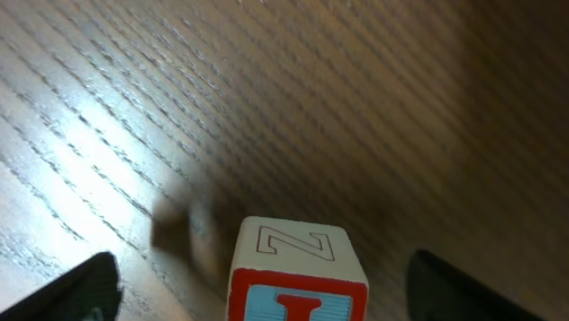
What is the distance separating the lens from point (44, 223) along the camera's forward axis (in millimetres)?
107

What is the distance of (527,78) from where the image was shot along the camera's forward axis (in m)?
0.10

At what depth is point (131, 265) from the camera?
0.11 m

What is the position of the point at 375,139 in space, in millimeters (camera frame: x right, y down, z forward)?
(25, -6, 104)

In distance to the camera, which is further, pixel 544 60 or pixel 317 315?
pixel 544 60

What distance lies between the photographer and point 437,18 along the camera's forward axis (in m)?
0.10

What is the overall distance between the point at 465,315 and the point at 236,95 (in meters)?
0.07

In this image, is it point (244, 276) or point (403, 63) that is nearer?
point (244, 276)

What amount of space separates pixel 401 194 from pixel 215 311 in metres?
0.07

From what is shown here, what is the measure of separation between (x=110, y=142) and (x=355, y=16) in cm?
7.7

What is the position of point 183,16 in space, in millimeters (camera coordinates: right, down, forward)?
(-27, -39, 96)

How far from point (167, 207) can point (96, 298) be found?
3.2cm

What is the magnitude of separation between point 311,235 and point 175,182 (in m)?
0.04

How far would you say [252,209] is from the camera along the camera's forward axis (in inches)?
4.24

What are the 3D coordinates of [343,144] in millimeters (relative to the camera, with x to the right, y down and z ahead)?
(16, -5, 104)

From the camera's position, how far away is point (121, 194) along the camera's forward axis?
0.348ft

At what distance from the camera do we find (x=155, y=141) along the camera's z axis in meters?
0.10

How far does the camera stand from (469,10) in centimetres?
9.8

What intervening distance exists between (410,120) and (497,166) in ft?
0.09

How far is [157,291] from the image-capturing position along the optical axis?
0.11 m
